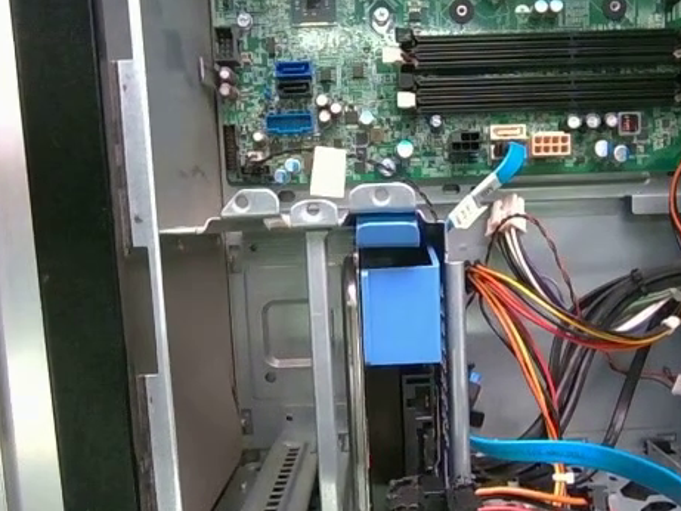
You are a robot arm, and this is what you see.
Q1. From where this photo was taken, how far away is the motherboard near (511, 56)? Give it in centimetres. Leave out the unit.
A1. 28.3

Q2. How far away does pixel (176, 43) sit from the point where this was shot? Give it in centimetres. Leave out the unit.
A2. 25.2

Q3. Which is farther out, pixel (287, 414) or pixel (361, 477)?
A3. pixel (287, 414)

